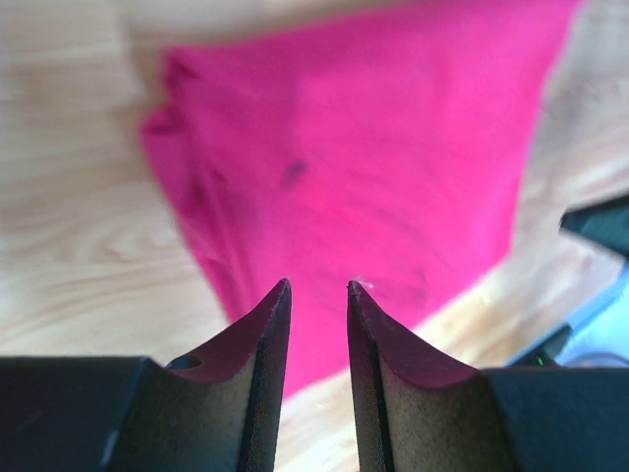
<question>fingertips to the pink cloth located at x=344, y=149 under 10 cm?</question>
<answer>yes</answer>
